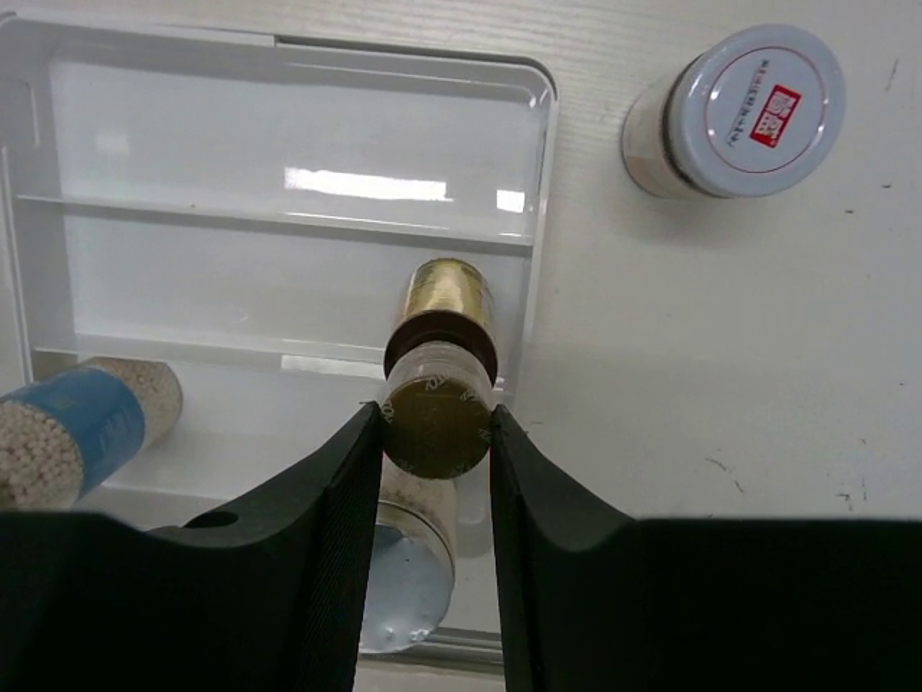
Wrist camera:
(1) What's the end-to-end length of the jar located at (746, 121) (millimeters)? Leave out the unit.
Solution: 96
